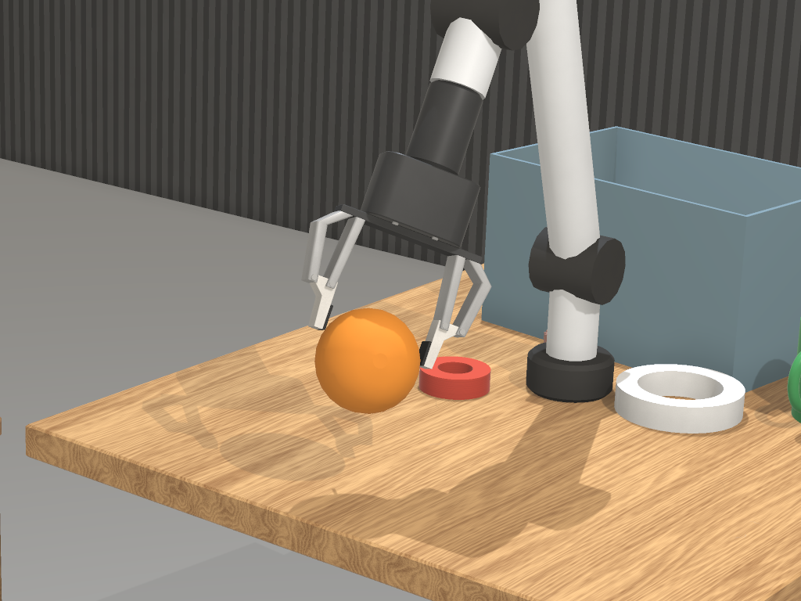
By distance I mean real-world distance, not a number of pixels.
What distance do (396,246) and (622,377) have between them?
3.463 m

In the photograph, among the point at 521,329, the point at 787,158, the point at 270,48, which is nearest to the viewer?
the point at 521,329

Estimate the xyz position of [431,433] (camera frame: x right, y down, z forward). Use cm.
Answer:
(2.6, 11.3, 182.0)

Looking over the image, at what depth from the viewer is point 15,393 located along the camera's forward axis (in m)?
4.291

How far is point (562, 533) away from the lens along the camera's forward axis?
1.626 meters

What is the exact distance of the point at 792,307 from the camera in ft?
6.485

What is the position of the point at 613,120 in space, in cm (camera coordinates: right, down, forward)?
(48.8, -41.3, 489.4)

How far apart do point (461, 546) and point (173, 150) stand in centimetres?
424.1

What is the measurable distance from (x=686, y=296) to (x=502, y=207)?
8.91 inches

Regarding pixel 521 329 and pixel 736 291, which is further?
pixel 521 329

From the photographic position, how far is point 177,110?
18.705ft

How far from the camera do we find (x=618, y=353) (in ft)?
6.609

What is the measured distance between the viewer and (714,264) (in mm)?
1918

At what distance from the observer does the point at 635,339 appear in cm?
199.7

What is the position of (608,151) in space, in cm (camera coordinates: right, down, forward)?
(21.6, -15.4, 221.2)

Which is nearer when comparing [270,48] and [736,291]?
[736,291]

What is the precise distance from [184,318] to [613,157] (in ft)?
8.781

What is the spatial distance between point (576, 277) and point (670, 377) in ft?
0.455

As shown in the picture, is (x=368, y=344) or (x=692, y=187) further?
(x=692, y=187)

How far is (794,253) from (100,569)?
1.834 m

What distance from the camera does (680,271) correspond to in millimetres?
1946

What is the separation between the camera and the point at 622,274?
190.9cm

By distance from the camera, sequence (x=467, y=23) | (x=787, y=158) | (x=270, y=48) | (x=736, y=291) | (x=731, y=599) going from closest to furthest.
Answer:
(x=731, y=599)
(x=467, y=23)
(x=736, y=291)
(x=787, y=158)
(x=270, y=48)
